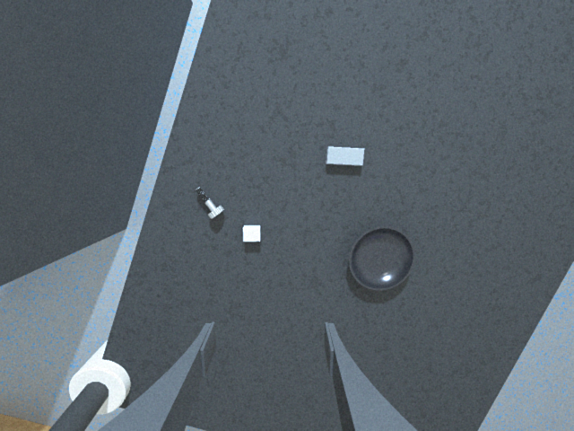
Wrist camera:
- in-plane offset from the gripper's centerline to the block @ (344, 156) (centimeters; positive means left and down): [-9.6, -9.1]
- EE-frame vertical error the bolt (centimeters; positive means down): -2.2
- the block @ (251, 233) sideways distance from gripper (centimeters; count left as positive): +4.4
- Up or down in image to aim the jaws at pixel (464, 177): up
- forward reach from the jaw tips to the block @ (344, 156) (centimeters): 28.9
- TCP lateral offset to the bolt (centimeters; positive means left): +10.6
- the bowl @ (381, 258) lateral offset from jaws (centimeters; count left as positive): -16.4
